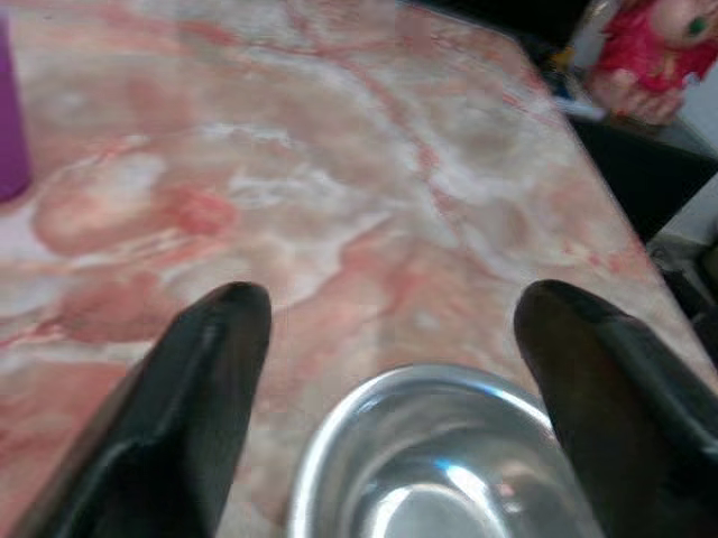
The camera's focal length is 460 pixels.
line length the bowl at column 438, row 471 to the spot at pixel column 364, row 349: 7 cm
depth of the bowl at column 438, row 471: 19 cm
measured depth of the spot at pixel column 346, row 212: 30 cm
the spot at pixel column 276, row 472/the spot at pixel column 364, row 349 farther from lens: the spot at pixel column 364, row 349
